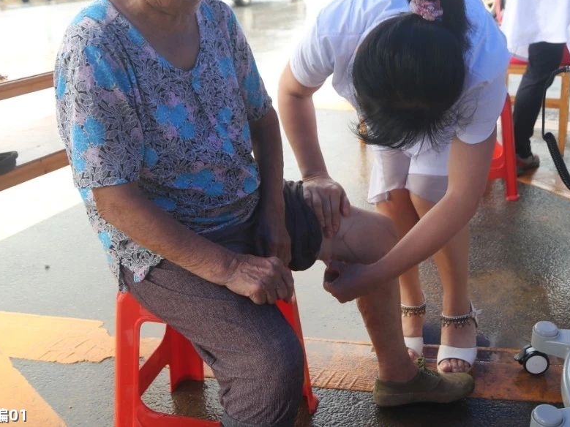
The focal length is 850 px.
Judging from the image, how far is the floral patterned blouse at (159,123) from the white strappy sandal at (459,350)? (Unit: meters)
about 1.102 meters
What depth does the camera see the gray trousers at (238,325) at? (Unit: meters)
about 1.749 meters
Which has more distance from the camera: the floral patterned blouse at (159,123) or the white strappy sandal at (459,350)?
the white strappy sandal
